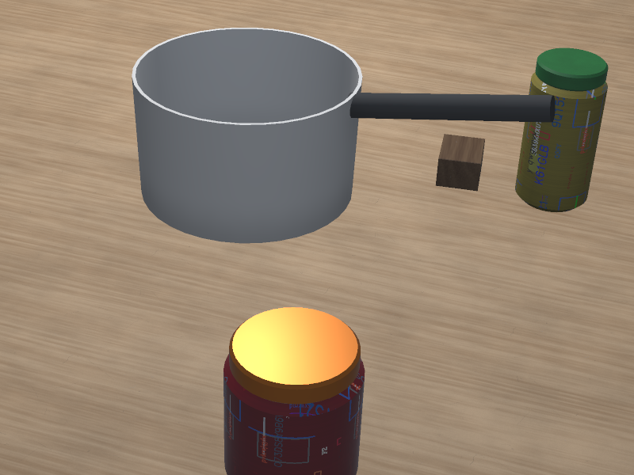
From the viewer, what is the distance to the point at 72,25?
1.38 metres

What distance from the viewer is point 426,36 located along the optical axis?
1.39m

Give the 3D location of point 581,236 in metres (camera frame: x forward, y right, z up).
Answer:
(1.030, 0.232, 0.001)

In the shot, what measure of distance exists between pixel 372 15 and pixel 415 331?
64.1 cm

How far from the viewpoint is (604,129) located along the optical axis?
1.21 m

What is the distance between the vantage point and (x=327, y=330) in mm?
733

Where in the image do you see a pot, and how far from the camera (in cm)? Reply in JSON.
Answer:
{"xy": [273, 158], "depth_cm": 95.8}

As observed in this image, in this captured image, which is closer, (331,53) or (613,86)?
(331,53)

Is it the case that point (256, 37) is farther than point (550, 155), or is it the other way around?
point (256, 37)

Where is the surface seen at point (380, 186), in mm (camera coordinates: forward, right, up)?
(1091, 59, 48)

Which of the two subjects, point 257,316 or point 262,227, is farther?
point 262,227

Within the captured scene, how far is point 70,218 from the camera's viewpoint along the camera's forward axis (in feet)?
3.36

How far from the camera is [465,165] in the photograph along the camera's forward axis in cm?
107.8

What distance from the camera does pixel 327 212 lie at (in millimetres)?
1023

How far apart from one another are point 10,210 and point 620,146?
59.6 cm

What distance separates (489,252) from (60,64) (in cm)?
55.7

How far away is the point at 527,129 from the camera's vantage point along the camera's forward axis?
103.9 cm

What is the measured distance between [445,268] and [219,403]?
0.25m
